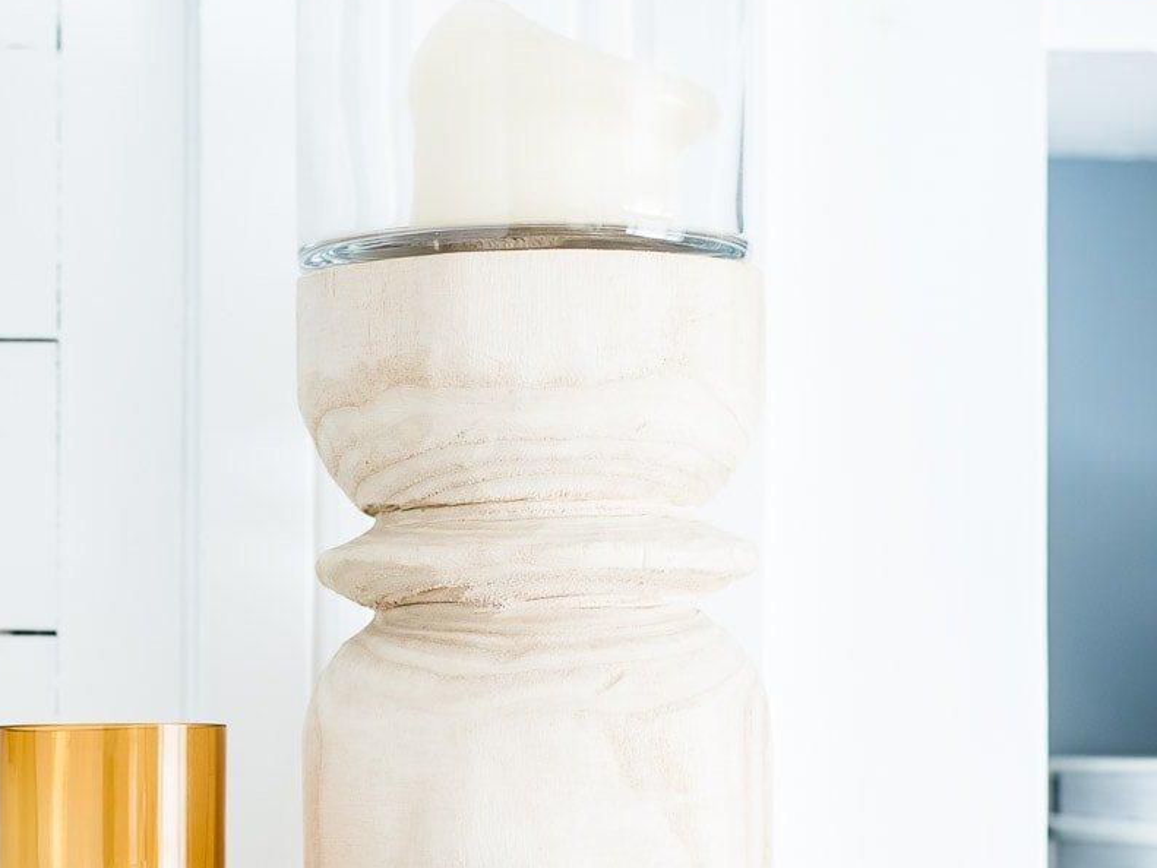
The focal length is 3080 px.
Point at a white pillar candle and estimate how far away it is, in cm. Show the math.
Location: (541, 126)
Opposite edges: (410, 100), (682, 152)
Apparent size = sqrt((682 - 410)**2 + (152 - 100)**2) = 277 px
True size ~ 9.7 cm
Distance from the camera = focal length * true size / apparent size = 3080 * 9.7 / 277 = 107.9 cm
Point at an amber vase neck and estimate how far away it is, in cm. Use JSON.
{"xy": [110, 814], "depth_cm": 110.2}
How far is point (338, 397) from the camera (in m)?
1.121
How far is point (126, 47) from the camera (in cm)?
135.4
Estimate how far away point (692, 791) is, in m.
1.098
